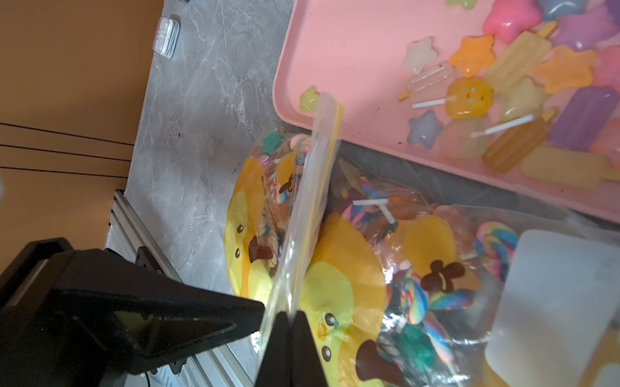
Check which of the point at (39,281) and the point at (63,246) is farther from the camera.
The point at (63,246) sits farther back.
Compute the depth of the point at (14,66) in camera coordinates.
About 0.398m.
What's the range from the camera to the point at (58,131)?
Its depth is about 0.468m.
Where along the depth axis is the point at (439,376), counting from the camera?
Its depth is about 0.137m.
How far away from the viewer does the point at (85,333) sit?
0.112m, roughly.
How far is the point at (353,196) from me, looking through this camera?
Roughly 0.177m from the viewpoint.
